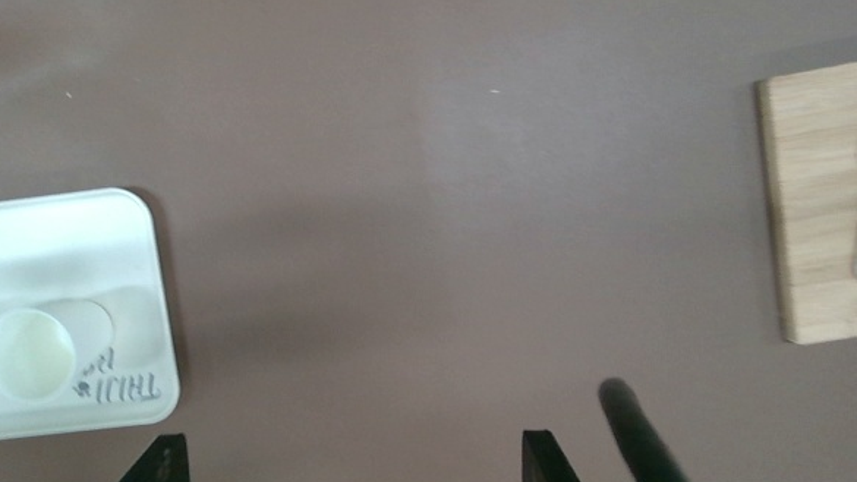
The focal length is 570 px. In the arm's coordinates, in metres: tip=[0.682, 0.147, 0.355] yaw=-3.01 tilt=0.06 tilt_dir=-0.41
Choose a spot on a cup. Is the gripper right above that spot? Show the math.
Cup: at (30, 349)
Going straight down, the gripper lands at: (394, 265)
Error right in the image ≈ -0.294 m
Error up in the image ≈ -0.056 m
Image right, in the arm's axes = (cos(yaw), sin(yaw)) = (cos(-3.01), sin(-3.01)) = (-0.991, -0.131)
Image up, in the arm's axes = (-sin(yaw), cos(yaw)) = (0.131, -0.991)
Move = error right × image right + error up × image up = -0.294 × (-0.991, -0.131) + (-0.056) × (0.131, -0.991) = (0.284, 0.094) m
Target = tip + move = (0.682, 0.147) + (0.284, 0.094) = (0.966, 0.241) m
Distance to move = √(0.284² + 0.094²) = 0.299 m
Lined up (within 0.02 m)? 0.299 ≥ 0.02, so no
